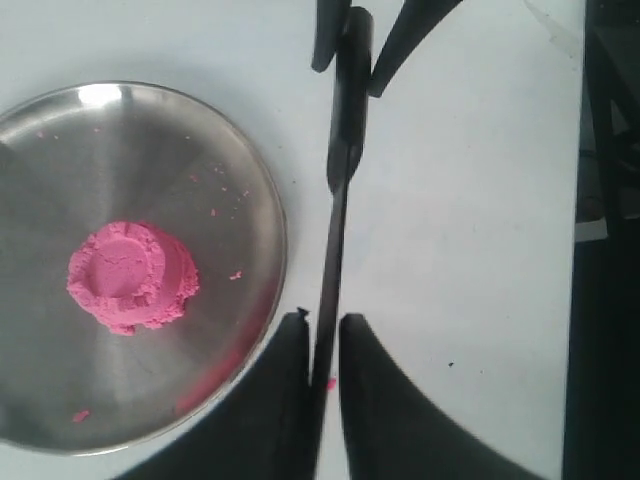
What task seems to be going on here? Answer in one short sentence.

A slim black tool is being passed between two sets of gripper fingers.

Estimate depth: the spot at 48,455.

31.4 cm

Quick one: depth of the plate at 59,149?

38.3 cm

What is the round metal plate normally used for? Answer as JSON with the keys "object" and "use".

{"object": "plate", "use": "holding or serving food"}

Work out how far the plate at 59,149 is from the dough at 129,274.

13.3 cm

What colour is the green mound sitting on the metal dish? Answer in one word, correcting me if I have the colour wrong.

Pink

